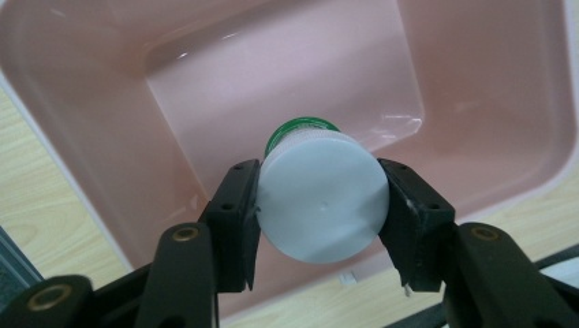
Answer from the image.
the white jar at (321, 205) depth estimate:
0.091 metres
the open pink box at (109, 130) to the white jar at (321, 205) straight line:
0.127 metres
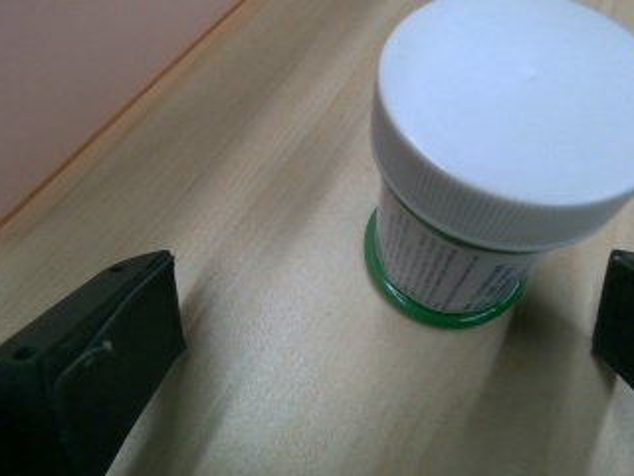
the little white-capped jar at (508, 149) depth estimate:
0.051 metres
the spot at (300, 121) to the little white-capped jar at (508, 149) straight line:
0.084 metres
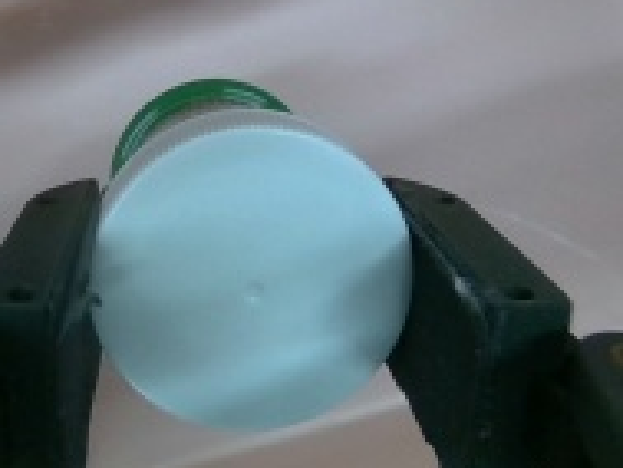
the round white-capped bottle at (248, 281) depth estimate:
0.091 metres
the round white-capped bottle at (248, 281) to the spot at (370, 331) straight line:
0.017 metres
